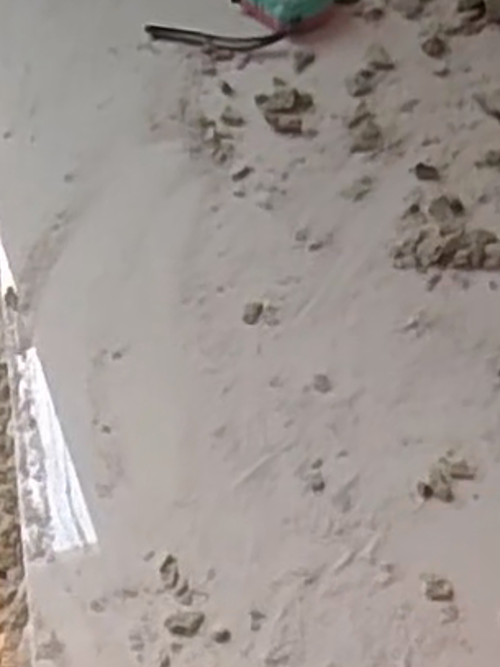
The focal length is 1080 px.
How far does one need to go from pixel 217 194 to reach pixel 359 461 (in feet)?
0.785

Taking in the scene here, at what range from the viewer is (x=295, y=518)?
1.915 feet

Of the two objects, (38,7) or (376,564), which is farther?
(38,7)

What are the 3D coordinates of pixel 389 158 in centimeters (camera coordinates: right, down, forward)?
(9.9, -12.5, 76.6)

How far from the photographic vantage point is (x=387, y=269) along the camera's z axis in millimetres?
700

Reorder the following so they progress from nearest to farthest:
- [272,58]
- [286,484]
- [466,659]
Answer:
[466,659], [286,484], [272,58]

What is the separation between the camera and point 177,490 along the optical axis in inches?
23.69

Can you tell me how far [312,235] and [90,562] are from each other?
0.271m

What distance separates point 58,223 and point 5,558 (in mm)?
241

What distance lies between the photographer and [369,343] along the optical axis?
65.8 cm

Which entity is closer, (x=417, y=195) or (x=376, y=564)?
(x=376, y=564)

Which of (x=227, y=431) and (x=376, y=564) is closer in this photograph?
(x=376, y=564)

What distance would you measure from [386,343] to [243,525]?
0.150 meters

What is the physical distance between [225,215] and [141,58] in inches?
8.02

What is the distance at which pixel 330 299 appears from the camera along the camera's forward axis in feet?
2.243

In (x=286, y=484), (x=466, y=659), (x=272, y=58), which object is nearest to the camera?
(x=466, y=659)

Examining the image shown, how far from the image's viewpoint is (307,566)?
56.3 cm

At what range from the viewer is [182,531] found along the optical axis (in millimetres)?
584

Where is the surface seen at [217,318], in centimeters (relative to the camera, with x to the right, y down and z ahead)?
(-2.0, -0.9, 68.0)

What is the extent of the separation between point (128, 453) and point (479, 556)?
202 mm

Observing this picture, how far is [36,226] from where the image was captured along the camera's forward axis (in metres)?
0.742

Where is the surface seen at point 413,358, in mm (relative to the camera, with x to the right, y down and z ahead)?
(99, 15, 652)

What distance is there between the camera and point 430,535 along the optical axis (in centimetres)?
57.2
